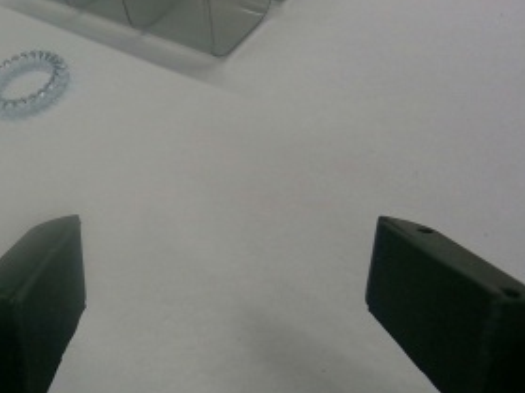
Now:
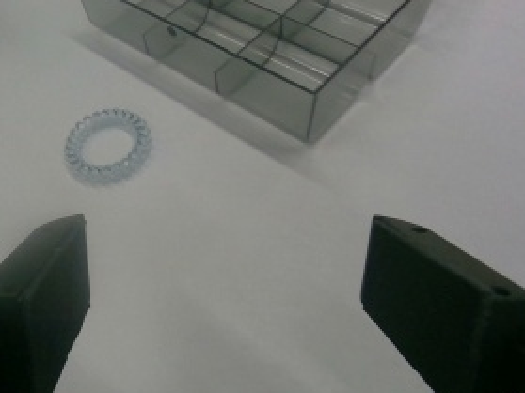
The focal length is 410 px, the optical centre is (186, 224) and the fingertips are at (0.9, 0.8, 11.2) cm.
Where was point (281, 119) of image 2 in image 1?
[193, 39]
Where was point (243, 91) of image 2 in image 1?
[162, 22]
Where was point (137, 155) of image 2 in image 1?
[54, 87]
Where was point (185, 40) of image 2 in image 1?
out of view
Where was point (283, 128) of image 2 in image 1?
[194, 46]
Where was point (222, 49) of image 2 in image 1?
out of view
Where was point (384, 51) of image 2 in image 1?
out of view
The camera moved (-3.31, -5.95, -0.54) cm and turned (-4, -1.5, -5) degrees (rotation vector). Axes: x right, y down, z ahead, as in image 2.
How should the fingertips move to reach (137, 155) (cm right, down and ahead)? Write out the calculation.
Match in image 1: (54, 87)
Lens distortion: small
Without the rotation = (54, 87) rotated by (4, 1.5, 5) degrees = (76, 45)
Parallax in y = 45 - 155 = -110 px
Pixels from centre = 45 - 224 = -179 px
Depth = (focal length · move down - pixels from centre · move ahead) / parallax = (410 · (-5.95) - (-179) · (-0.54)) / (-110) = (-2439.5 - 96.66) / (-110) = -2536.16 / (-110) = 23.1 cm
Right of the camera = (x - centre x) · depth / focal length = (137 - 186) · 23.1 / 410 = -2.8 cm
Down from the camera = (y - centre y) · depth / focal length = (155 - 224) · 23.1 / 410 = -3.9 cm
From the fingertips = (right, down, depth) - fingertips = (-2.8, -3.9, 23.1) - (0.9, 0.8, 11.2) = (-3.7, -4.7, 11.9) cm
Between the fingers? no
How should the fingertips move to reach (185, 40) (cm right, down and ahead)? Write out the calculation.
Match in image 1: out of view, so can't triangulate
Depth ≈ 22.0 cm
Right of the camera = (x - centre x) · depth / focal length = (185 - 186) · 22.0 / 410 = -0.1 cm
Down from the camera = (y - centre y) · depth / focal length = (40 - 224) · 22.0 / 410 = -9.9 cm
From the fingertips = (right, down, depth) - fingertips = (-0.1, -9.9, 22.0) - (0.9, 0.8, 11.2) = (-1.0, -10.7, 10.8) cm
Between the fingers? no
